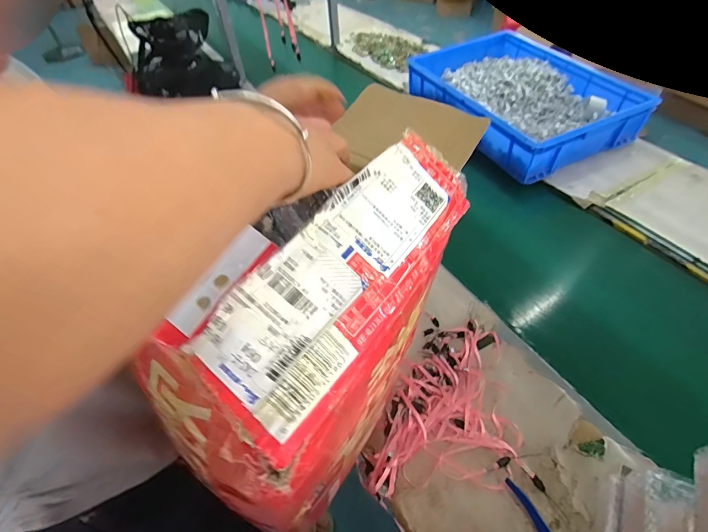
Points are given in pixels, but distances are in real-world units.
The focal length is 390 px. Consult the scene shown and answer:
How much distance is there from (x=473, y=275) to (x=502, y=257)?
0.373 ft

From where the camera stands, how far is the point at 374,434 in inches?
24.67

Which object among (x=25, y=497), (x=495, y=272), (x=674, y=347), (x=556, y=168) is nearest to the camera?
(x=25, y=497)

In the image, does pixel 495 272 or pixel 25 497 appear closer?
pixel 25 497

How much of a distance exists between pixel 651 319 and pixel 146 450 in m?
0.971

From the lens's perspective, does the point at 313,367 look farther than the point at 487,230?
No

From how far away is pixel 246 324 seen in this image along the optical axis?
22.9 centimetres

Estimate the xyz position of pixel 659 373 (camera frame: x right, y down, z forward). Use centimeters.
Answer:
(62.6, 22.0, 79.4)

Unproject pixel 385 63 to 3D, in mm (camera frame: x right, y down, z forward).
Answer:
(131, -850, 1629)

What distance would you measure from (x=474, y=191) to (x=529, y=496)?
35.43 inches

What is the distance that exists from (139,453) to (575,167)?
1.212 m

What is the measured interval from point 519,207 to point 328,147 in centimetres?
102.0

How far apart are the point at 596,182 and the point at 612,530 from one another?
2.854 feet

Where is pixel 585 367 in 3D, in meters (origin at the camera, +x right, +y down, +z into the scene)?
(0.551, 0.242, 0.919)

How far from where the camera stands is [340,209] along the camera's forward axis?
0.268 metres

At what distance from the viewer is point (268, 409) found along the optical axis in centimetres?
21.4

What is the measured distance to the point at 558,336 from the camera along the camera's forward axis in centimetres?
101.5

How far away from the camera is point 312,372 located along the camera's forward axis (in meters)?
0.226

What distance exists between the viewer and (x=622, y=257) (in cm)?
90.7

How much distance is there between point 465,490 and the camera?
570 mm

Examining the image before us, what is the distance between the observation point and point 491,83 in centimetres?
127.4

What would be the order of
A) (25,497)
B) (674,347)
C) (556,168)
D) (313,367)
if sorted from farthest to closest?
(556,168) → (674,347) → (25,497) → (313,367)

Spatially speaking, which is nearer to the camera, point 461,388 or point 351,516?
point 461,388
